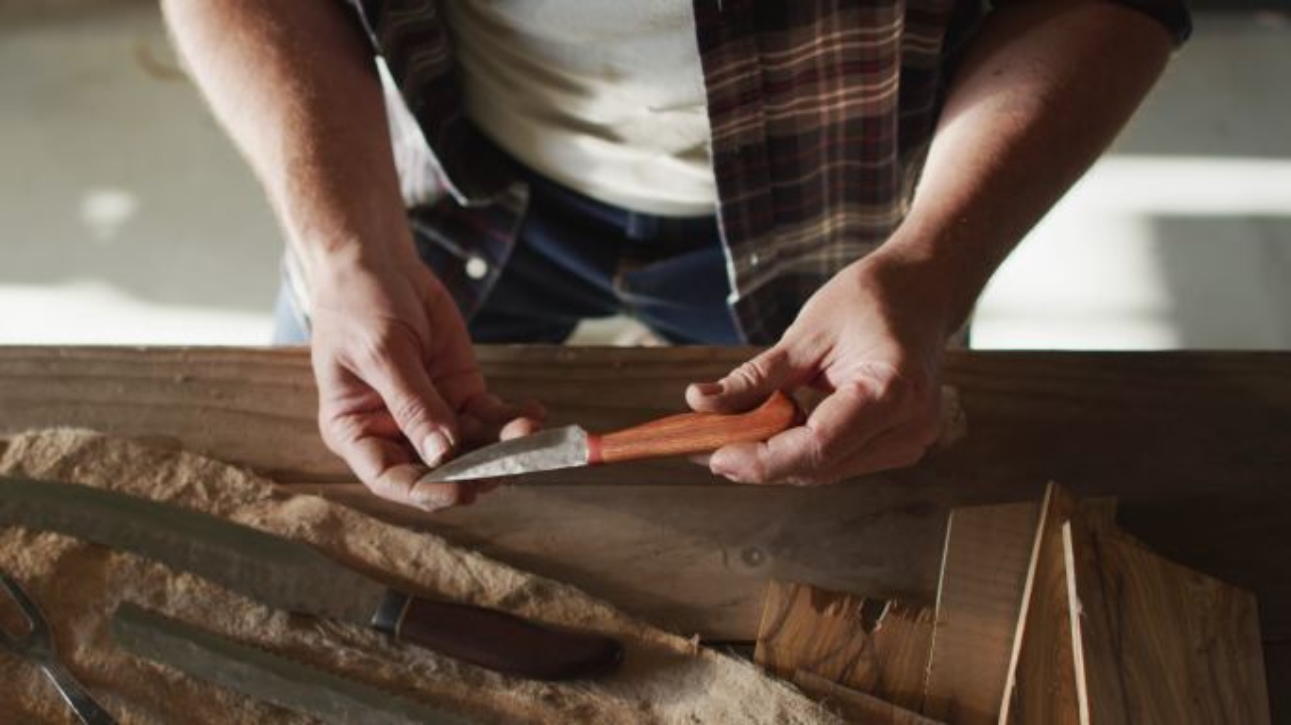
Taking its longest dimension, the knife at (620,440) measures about 19.7 centimeters.
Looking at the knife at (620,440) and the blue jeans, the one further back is the blue jeans.
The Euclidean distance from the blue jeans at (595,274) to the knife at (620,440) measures 30.2 centimeters.
